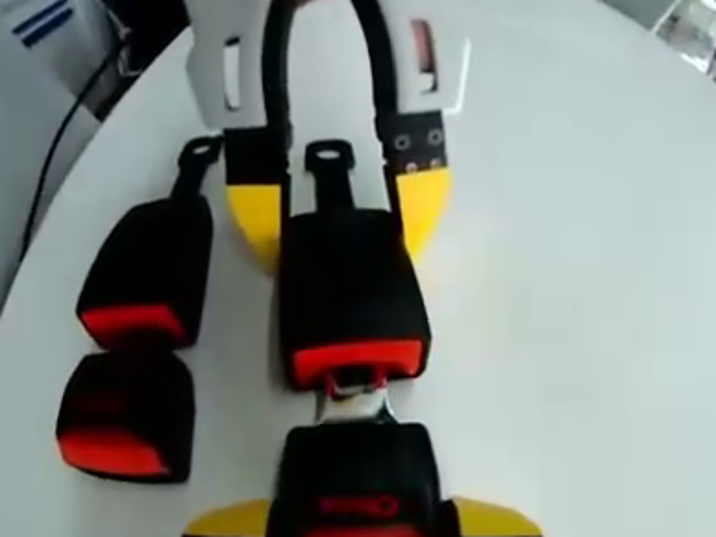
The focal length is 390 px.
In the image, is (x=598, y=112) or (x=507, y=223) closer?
(x=507, y=223)

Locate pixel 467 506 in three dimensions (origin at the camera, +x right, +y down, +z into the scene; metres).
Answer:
(0.031, 0.064, 0.089)

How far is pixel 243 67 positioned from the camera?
0.388ft

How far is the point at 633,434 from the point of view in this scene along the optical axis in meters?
0.130

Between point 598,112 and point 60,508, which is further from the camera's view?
point 598,112

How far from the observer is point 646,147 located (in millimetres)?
285

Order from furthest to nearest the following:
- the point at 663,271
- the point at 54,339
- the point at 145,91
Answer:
the point at 145,91 > the point at 663,271 > the point at 54,339

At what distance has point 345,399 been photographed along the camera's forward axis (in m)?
0.128

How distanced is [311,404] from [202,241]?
0.084m

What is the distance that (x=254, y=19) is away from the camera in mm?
109

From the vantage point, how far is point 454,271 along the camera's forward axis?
17.9cm

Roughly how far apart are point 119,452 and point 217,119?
11.8cm

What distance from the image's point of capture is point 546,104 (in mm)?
302

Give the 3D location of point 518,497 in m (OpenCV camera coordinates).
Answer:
(0.061, 0.082, 0.117)

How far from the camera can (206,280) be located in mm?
163

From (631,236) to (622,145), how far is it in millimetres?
129

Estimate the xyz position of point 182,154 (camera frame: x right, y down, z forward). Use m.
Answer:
(-0.112, -0.077, 0.229)

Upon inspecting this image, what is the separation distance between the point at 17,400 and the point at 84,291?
0.256 ft

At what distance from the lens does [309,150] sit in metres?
0.225

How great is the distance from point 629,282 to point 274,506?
0.208 m

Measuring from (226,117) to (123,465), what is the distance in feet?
0.406

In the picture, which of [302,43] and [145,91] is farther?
[302,43]

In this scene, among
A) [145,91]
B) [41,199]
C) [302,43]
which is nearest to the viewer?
[41,199]
